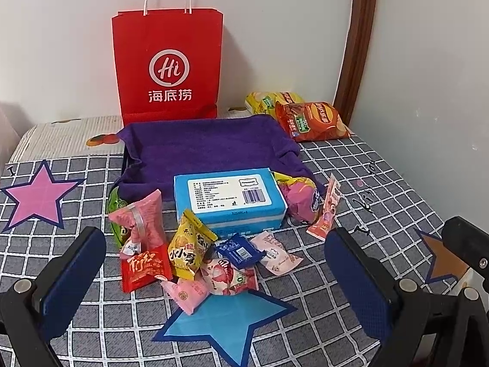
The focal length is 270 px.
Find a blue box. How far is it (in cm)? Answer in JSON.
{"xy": [242, 201], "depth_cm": 37.0}
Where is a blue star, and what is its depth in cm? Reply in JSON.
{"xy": [226, 321], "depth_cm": 27.1}
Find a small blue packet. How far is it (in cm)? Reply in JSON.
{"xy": [242, 255], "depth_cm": 32.9}
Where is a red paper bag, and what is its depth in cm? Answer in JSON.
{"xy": [166, 53], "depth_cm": 51.2}
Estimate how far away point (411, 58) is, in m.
0.541
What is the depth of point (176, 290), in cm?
28.6
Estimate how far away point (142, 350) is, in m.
0.231
